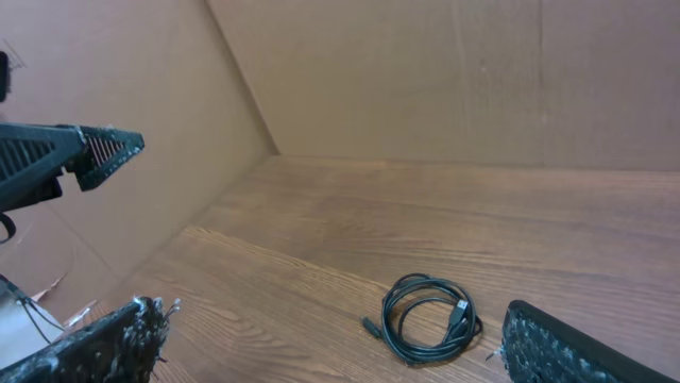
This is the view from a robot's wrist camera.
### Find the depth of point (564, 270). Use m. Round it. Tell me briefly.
Close to 0.51 m.

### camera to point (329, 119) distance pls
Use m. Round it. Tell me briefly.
Maybe 0.98 m.

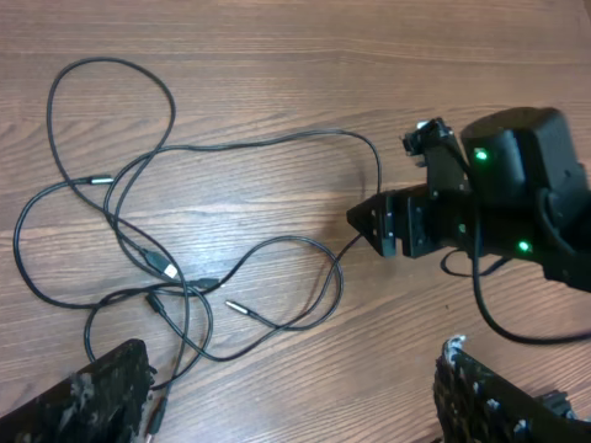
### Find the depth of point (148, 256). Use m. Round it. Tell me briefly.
Close to 0.47 m.

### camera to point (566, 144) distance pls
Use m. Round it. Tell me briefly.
Maybe 0.29 m.

